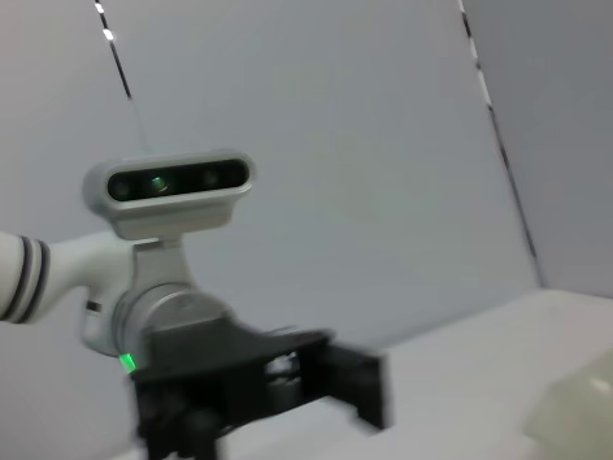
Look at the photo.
Distance of the point at (283, 263) from the lens?
approximately 91.7 cm
is the point at (594, 257) further away than 40 cm from cam
yes
Compute the depth of the point at (242, 454) in camera coordinates.
approximately 74.5 cm
How far is the point at (546, 278) from me, looking through this camera?
approximately 97.2 cm
If you measured straight from the point at (92, 225) to the point at (546, 278) with a ruler, what would you get?
approximately 54.1 cm
What's the length of the vector from the point at (559, 311) to the point at (242, 454)?
approximately 38.2 cm
